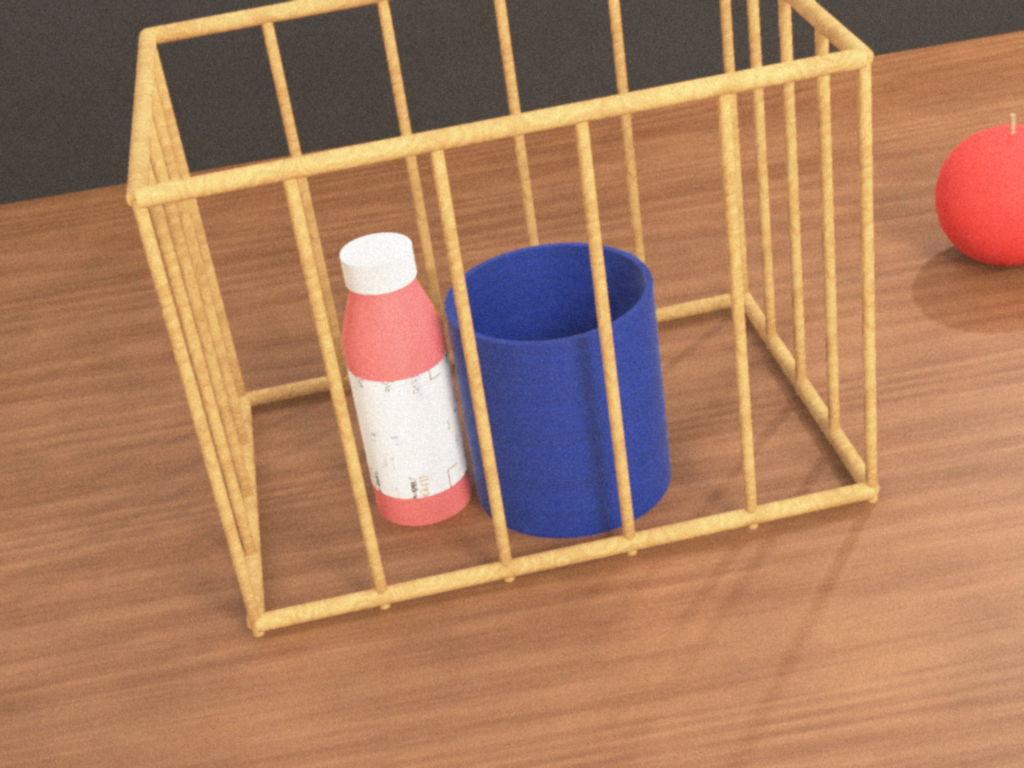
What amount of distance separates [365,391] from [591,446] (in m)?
0.10

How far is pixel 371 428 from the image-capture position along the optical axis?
2.248 feet

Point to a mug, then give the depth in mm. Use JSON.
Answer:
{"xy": [563, 387], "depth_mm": 644}

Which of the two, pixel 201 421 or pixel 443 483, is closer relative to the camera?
pixel 201 421

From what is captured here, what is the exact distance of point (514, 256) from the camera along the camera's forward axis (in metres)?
0.70

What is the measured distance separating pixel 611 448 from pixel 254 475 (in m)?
0.18

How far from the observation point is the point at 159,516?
29.11 inches

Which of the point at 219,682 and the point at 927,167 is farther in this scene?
the point at 927,167

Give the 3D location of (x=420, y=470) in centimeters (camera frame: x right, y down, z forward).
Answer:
(-4.0, 3.8, 69.1)

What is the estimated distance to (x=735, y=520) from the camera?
0.67 metres

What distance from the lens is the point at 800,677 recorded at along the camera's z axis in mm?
593

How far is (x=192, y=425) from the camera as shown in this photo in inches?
31.68

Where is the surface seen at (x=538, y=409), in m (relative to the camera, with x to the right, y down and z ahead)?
(0.011, 0.010, 0.650)

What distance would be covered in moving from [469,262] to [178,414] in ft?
0.65

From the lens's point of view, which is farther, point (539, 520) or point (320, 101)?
point (320, 101)

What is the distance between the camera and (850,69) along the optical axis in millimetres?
574

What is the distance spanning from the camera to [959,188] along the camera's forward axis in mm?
804

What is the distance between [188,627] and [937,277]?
1.392ft
